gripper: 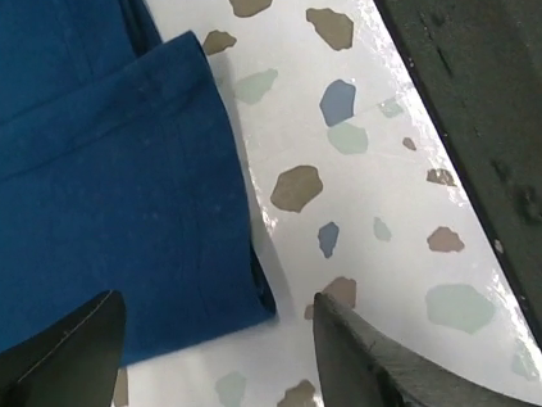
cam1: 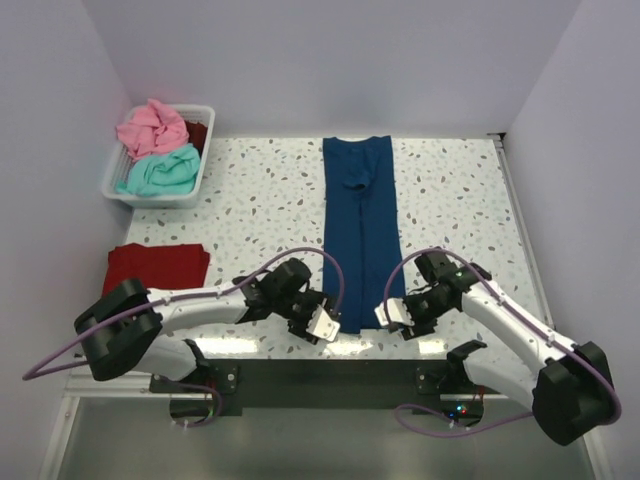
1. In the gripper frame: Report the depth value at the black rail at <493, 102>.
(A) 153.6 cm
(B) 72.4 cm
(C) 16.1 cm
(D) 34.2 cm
C
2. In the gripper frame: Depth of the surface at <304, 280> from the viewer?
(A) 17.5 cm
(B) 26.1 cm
A
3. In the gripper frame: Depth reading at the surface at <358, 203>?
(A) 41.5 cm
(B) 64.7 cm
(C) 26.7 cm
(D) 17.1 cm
D
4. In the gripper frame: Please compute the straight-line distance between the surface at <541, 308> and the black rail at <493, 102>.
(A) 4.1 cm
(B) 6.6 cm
B
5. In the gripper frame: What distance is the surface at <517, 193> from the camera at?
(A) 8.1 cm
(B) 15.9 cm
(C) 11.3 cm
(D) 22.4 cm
B
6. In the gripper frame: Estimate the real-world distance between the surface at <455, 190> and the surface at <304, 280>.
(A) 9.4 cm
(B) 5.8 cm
B
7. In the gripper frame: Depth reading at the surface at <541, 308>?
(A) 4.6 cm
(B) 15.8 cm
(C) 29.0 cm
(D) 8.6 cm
B
